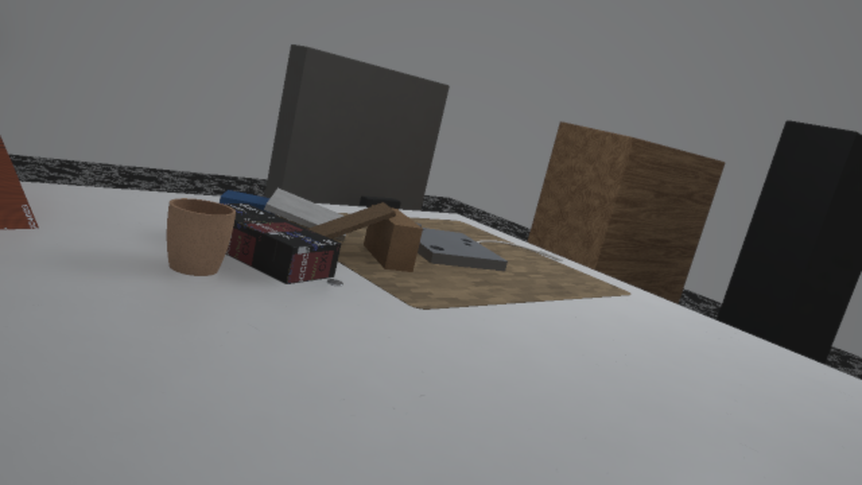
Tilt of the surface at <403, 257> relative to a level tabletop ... 90 deg
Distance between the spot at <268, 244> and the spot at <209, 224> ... 76 mm
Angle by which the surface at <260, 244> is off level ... 90 deg
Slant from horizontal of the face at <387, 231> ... 89 deg
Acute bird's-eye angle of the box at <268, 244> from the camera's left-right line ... 34 deg
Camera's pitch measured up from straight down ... 78 deg
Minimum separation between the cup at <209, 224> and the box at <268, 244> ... 30 mm
